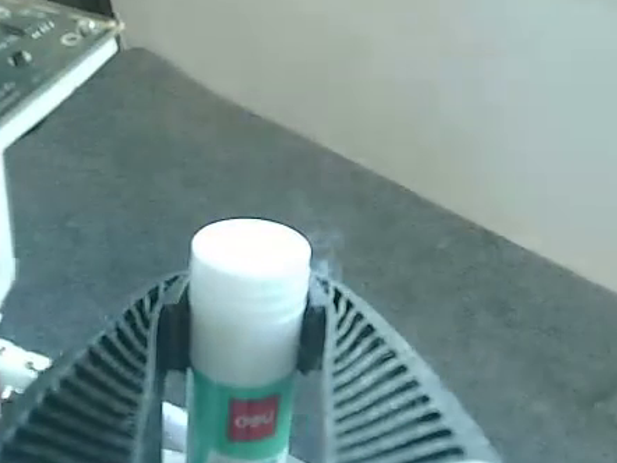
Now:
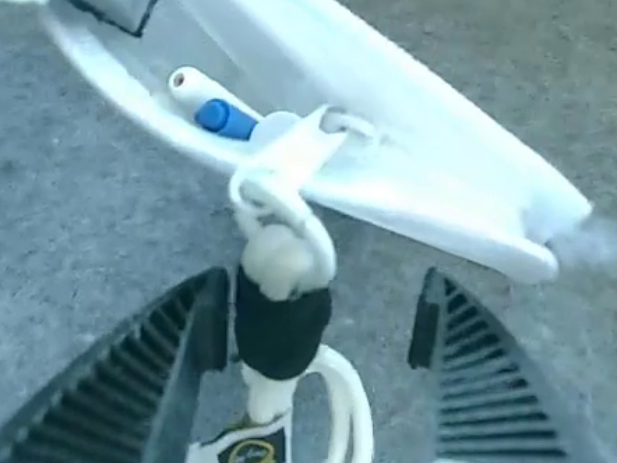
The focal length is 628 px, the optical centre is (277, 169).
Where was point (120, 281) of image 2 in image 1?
out of view
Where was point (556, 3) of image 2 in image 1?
[461, 273]
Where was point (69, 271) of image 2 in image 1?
out of view
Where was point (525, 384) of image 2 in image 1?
on the gripper
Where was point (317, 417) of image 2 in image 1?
out of view
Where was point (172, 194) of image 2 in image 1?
hidden
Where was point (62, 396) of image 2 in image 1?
on the gripper
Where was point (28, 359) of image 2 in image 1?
out of view
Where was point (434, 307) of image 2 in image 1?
on the gripper
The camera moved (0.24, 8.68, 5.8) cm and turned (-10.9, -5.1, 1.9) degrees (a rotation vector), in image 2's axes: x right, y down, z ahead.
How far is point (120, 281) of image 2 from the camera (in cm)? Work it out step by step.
Same point in image 1: out of view, so can't triangulate
Depth by eye ≈ 30.3 cm
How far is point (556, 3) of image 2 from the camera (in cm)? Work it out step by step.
Same point in image 1: (461, 273)
Lens distortion: small
With the camera's turn undone = (461, 273) rotated by (10.9, 5.1, -1.9) degrees = (522, 147)
Shift in y = 147 − 3 = 144 px
Pixels from centre = 147 − 169 = -22 px
Depth = (focal length × move down − pixels from centre × move ahead) ÷ shift = (628 × 8.68 − (-22) × 5.8) ÷ 144 = (5451.04 − (-127.6)) ÷ 144 = 5578.64 ÷ 144 = 38.7 cm
